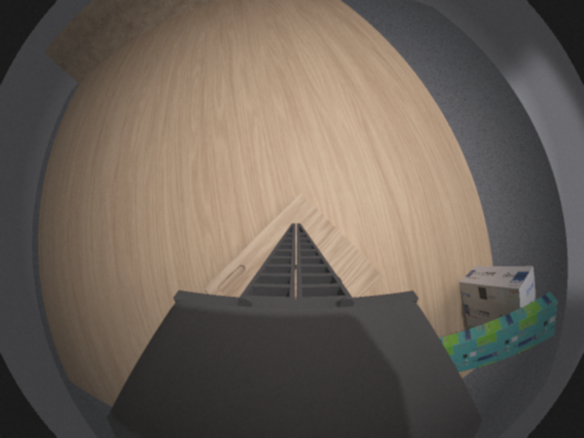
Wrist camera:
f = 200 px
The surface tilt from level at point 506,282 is 90°.
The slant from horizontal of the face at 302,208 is 0°.
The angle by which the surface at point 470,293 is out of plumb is 0°.
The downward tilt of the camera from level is 80°.
